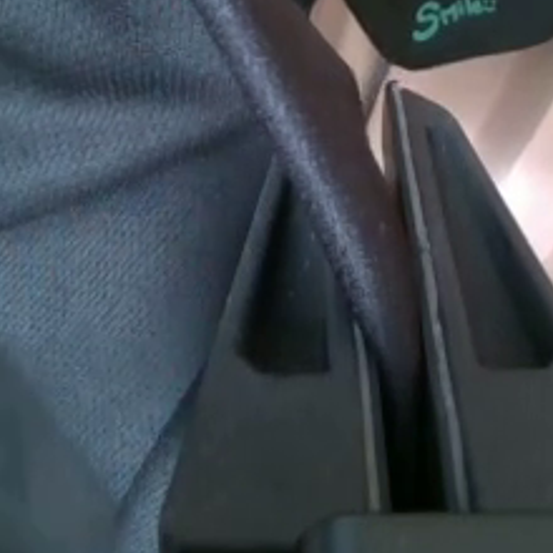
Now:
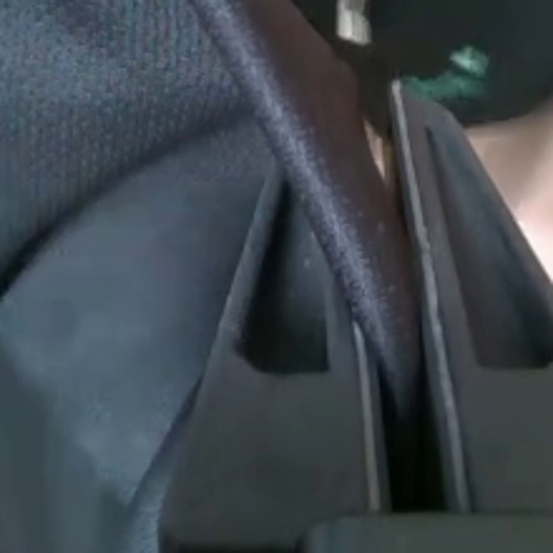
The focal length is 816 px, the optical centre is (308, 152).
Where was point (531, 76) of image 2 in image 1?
out of view
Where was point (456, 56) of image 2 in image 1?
out of view
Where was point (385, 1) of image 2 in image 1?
out of view
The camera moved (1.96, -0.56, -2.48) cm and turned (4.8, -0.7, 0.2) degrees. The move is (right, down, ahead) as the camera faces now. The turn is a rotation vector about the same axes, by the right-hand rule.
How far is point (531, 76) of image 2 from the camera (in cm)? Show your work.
In image 1: out of view, so can't triangulate
Depth by eye ~ 78.6 cm
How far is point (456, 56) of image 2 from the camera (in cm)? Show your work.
In image 1: out of view, so can't triangulate
Depth by eye ~ 73.0 cm
